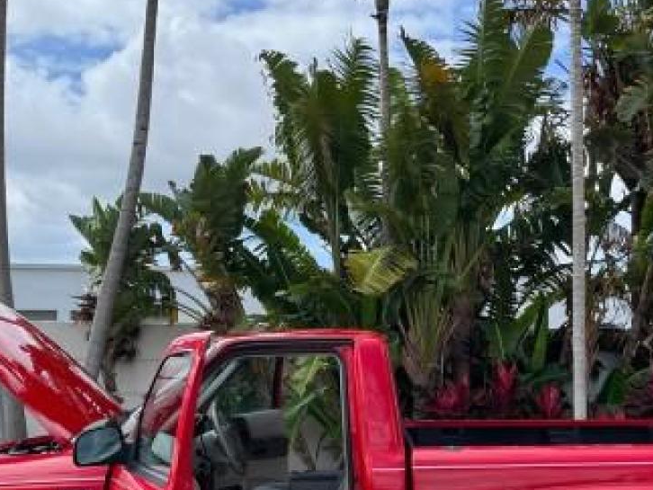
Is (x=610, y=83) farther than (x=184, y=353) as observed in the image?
Yes

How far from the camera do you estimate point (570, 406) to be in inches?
483

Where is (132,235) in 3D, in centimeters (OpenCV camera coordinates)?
(-221, -11, 1345)

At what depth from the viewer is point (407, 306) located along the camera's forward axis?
12.4 m

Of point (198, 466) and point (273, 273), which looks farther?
point (273, 273)

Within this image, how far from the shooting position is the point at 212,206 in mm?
12859

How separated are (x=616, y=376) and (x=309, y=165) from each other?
398 cm

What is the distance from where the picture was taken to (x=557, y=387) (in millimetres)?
11923

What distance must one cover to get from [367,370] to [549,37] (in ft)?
24.5

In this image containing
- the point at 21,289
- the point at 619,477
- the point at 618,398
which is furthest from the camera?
the point at 21,289

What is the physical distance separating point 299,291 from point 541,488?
6785 mm

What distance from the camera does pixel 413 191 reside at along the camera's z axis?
39.5 ft

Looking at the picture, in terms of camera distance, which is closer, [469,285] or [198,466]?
[198,466]

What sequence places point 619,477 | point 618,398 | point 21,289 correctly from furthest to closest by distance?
point 21,289
point 618,398
point 619,477

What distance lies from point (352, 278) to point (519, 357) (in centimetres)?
215

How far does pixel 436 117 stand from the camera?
1215 cm

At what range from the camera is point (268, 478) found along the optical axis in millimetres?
6624

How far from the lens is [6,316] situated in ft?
20.8

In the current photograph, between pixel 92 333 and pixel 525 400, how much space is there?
14.8 feet

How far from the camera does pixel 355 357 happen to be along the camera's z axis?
564 cm

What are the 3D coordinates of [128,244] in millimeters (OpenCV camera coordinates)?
(-2141, -8, 12702)

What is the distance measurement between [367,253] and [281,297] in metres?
1.64

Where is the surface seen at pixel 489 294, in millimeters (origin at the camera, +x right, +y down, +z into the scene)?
(1795, 545, 12869)
